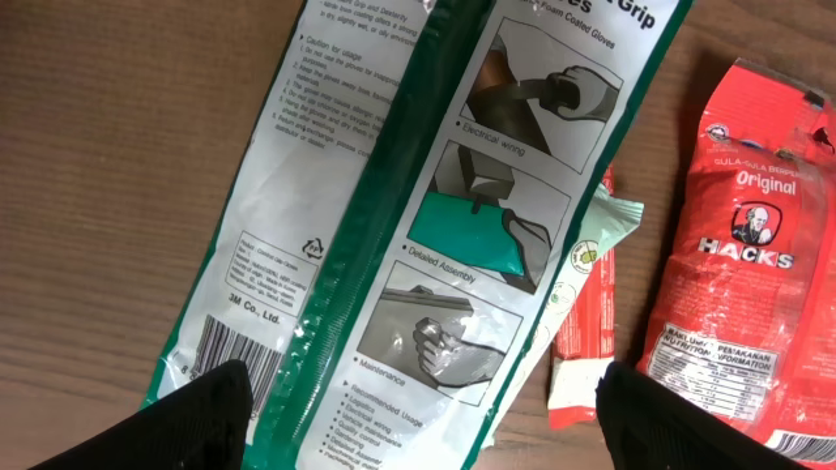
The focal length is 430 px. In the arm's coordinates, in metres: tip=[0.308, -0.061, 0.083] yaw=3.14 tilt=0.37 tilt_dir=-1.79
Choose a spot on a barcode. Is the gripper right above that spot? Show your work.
Barcode: pixel (225, 345)
Where the gripper would land: (405, 316)
Offset right in the image ≈ -0.068 m
Offset up in the image ≈ -0.015 m
Image right, in the arm's axes = (cos(yaw), sin(yaw)) = (cos(3.14), sin(3.14)) = (-1.000, 0.002)
Image up, in the arm's axes = (-sin(yaw), cos(yaw)) = (-0.002, -1.000)
Move = offset right × image right + offset up × image up = -0.068 × (-1.000, 0.002) + (-0.015) × (-0.002, -1.000) = (0.068, 0.015) m
Goal = tip + move = (0.308, -0.061) + (0.068, 0.015) = (0.376, -0.046) m
Distance to move = √(0.068² + 0.015²) = 0.070 m
Lined up (within 0.02 m)? 0.070 ≥ 0.02, so no
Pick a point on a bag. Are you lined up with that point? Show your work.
Bag: pixel (379, 269)
Where the gripper would land: (405, 316)
Offset right in the image ≈ -0.009 m
Offset up in the image ≈ 0.016 m
Image right, in the arm's axes = (cos(yaw), sin(yaw)) = (cos(3.14), sin(3.14)) = (-1.000, 0.002)
Image up, in the arm's axes = (-sin(yaw), cos(yaw)) = (-0.002, -1.000)
Move = offset right × image right + offset up × image up = -0.009 × (-1.000, 0.002) + 0.016 × (-0.002, -1.000) = (0.009, -0.016) m
Goal = tip + move = (0.308, -0.061) + (0.009, -0.016) = (0.317, -0.077) m
Distance to move = √(0.009² + (-0.016)²) = 0.018 m
Lined up (within 0.02 m)? 0.018 < 0.02, so yes
